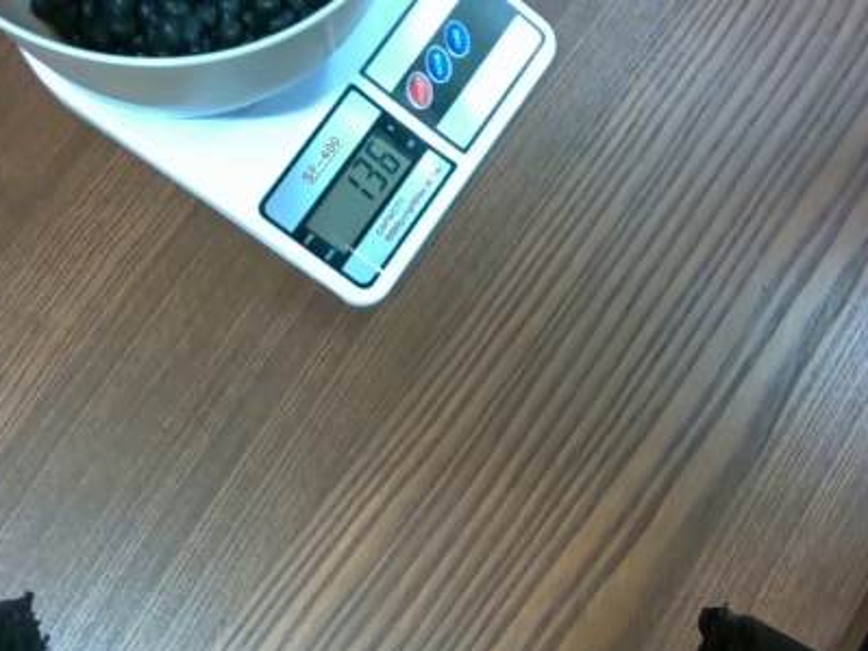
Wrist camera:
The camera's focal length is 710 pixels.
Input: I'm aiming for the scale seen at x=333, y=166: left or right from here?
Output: That's left.
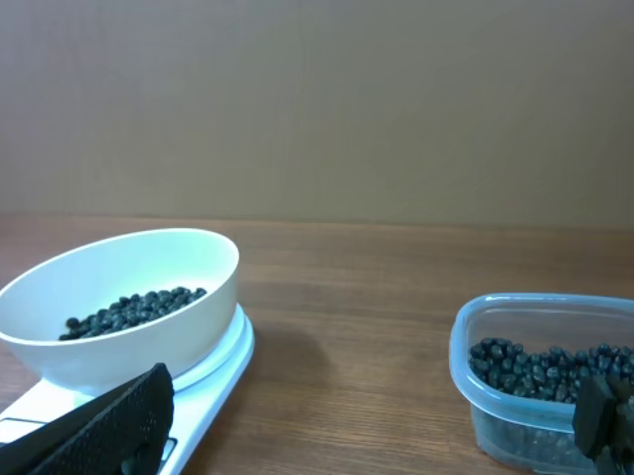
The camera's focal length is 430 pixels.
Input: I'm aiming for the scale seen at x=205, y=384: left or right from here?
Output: That's left.
